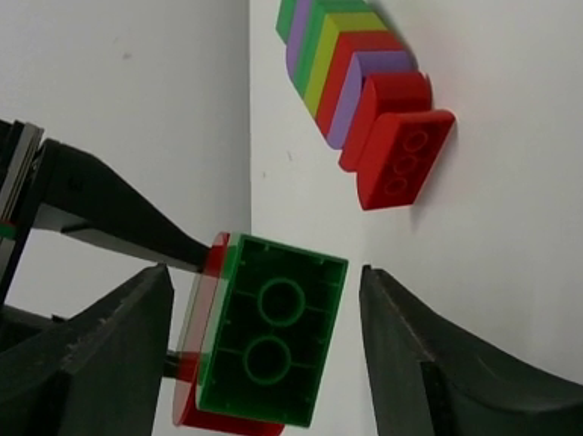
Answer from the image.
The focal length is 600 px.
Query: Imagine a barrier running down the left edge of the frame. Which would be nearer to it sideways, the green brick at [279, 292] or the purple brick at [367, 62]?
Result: the green brick
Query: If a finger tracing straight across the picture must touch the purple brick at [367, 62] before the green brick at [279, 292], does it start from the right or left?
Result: right
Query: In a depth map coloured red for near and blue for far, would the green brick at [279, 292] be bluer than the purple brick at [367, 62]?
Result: no
